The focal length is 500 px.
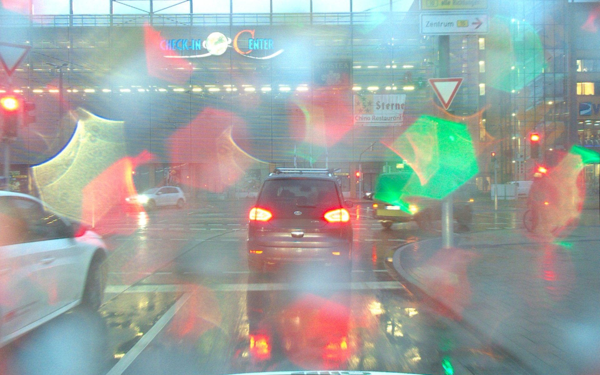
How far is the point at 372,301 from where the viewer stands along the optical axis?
7919 millimetres

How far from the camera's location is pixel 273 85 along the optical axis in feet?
219

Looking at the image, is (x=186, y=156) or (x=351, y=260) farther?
(x=186, y=156)

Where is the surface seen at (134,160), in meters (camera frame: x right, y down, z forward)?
(-22.58, -3.01, 67.00)

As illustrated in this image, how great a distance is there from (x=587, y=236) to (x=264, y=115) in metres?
55.6

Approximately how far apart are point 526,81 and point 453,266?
5138mm

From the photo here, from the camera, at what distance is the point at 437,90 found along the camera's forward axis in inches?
482

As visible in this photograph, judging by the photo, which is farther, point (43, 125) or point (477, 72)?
point (477, 72)

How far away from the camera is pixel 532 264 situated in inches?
358

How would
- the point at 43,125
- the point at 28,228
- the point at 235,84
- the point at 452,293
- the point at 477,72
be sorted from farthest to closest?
the point at 235,84 → the point at 477,72 → the point at 43,125 → the point at 452,293 → the point at 28,228

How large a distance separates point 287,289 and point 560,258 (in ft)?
18.2

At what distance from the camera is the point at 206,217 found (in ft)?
26.1

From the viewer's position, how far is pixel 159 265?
31.4 feet

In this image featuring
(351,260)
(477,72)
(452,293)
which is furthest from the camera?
(477,72)

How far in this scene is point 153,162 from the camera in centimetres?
6681

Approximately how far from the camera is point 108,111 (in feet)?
220

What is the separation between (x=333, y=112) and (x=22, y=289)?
63636 mm

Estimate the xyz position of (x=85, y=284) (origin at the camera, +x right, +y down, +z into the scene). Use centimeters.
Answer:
(-243, 105, 557)

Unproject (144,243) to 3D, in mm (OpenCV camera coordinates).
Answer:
(-4104, 1442, 12936)

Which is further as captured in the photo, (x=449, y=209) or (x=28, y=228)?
(x=449, y=209)

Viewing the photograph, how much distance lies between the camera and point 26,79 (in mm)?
11191

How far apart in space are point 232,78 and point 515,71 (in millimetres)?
58076

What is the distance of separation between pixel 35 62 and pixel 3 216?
833cm
